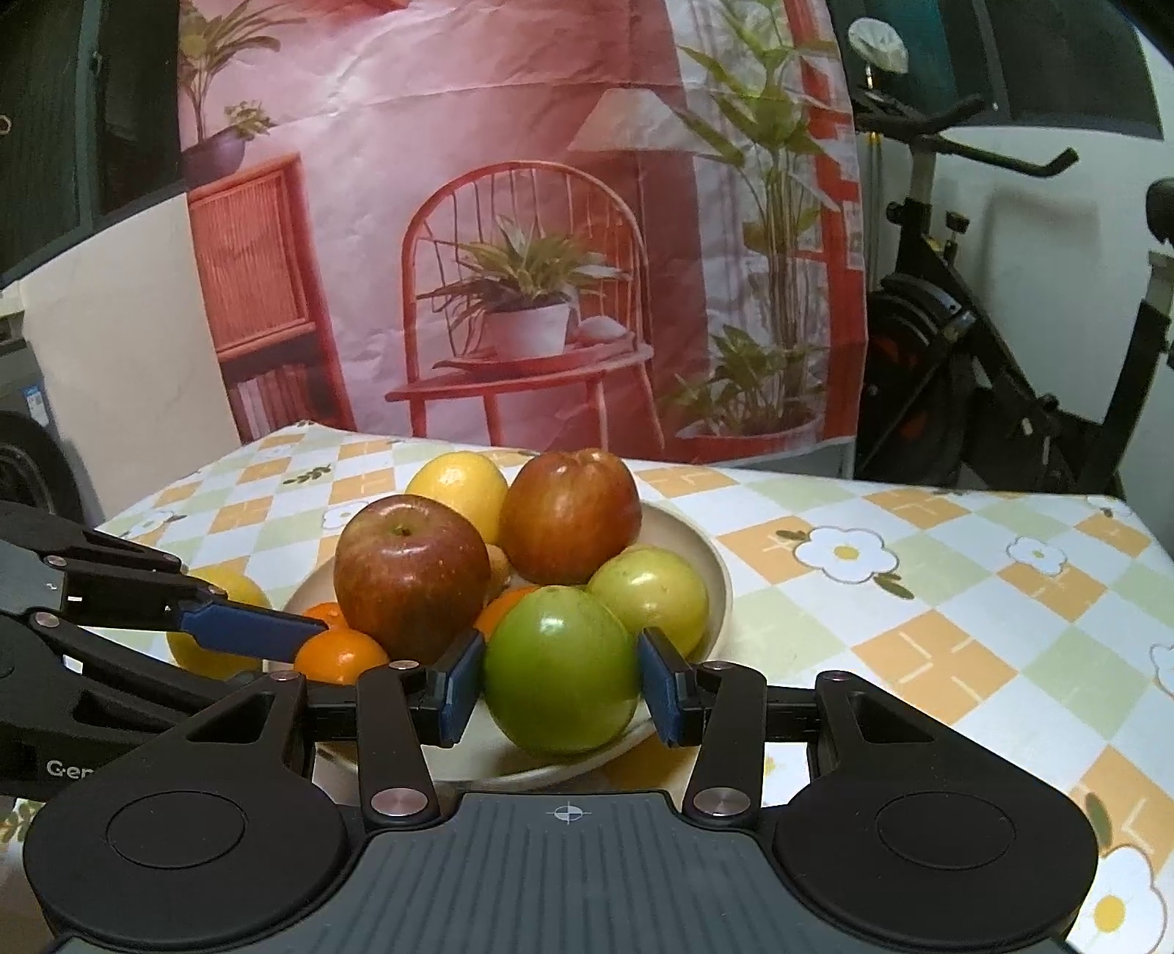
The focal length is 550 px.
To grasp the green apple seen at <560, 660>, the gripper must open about 1.6 inches.
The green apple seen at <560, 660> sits 4.9 inches from the camera.
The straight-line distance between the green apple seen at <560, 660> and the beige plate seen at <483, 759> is 2.8 inches.
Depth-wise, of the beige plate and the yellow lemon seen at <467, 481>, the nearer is the beige plate.
